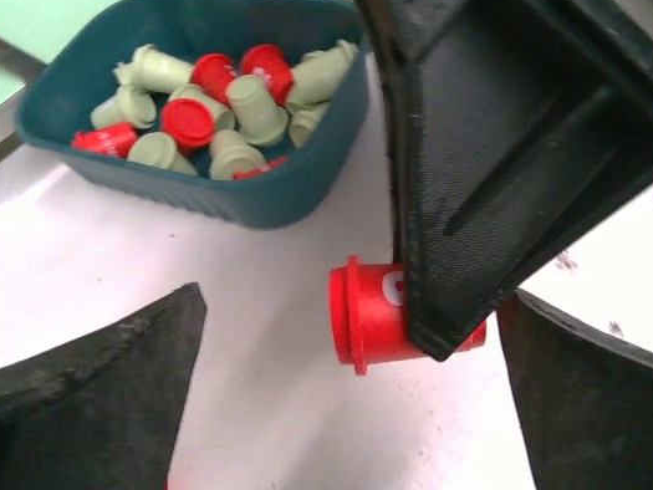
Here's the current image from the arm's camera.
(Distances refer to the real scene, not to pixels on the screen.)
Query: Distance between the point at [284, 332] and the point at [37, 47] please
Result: approximately 0.313 metres
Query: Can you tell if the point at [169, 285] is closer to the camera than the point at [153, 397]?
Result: no
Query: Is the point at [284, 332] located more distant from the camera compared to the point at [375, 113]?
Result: no
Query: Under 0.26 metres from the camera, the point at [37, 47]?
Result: no
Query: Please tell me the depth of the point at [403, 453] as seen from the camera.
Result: approximately 0.230 metres
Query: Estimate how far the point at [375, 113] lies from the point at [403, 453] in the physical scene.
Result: approximately 0.227 metres
